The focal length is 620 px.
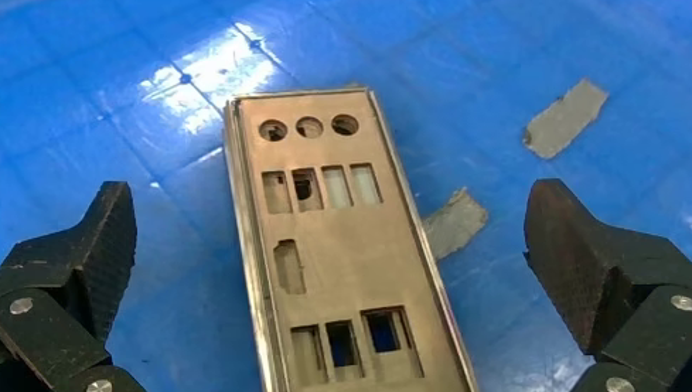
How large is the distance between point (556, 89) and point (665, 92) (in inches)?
1.75

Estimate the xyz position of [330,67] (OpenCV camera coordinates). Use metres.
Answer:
(-0.006, -0.048, 0.226)

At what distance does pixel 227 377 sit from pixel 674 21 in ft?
0.795

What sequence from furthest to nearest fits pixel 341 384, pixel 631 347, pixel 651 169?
pixel 651 169 → pixel 341 384 → pixel 631 347

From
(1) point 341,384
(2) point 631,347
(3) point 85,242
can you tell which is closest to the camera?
(2) point 631,347

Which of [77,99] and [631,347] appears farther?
[77,99]

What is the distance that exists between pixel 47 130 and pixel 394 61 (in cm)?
12.6

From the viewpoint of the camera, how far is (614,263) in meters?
0.127

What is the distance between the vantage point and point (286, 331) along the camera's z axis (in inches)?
5.99

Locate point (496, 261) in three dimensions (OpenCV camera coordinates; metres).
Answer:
(0.044, 0.019, 0.190)

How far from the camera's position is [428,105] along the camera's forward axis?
22.2 centimetres

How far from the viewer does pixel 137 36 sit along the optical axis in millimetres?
218

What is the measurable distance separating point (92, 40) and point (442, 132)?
130 mm

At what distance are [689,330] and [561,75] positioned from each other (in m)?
0.156

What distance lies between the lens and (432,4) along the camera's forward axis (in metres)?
0.257

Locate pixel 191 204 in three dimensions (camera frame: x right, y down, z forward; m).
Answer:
(-0.047, 0.003, 0.183)

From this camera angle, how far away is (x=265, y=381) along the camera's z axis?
146mm

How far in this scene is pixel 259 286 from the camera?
159 millimetres

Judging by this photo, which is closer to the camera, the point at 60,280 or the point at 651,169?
the point at 60,280

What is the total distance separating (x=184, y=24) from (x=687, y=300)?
18.4cm

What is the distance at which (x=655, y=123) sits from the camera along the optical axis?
23.6 cm

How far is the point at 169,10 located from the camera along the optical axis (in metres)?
0.229
